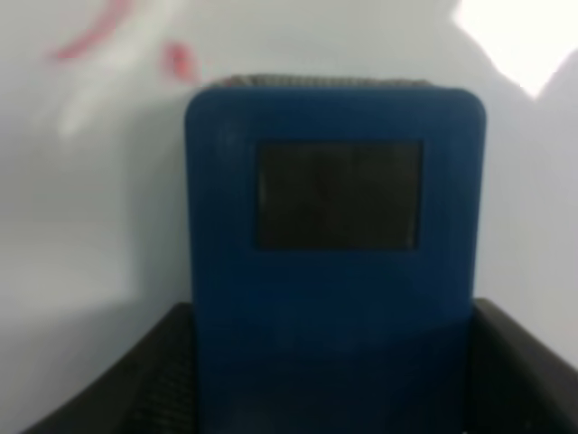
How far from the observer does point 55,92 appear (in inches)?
4.46

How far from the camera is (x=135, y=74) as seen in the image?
0.373 ft

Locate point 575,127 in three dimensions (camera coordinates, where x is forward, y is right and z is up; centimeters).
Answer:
(12.6, 6.5, 2.0)

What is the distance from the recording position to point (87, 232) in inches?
4.68

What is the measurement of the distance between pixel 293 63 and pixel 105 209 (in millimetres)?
51

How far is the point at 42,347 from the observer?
4.81 inches

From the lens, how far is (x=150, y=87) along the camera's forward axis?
0.376ft

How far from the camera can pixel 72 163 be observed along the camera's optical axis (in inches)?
4.57

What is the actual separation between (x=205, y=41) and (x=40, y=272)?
61 millimetres

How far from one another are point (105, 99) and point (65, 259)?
3.5 cm

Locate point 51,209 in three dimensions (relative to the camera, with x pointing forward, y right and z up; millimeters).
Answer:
(117, -50, 1)

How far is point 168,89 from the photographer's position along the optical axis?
0.115 meters

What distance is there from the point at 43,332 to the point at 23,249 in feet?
0.062

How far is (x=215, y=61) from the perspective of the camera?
11.5 centimetres

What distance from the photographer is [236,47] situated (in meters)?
0.114

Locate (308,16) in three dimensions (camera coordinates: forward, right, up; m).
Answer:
(0.115, 0.004, 0.041)

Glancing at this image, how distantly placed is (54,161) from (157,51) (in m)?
0.031
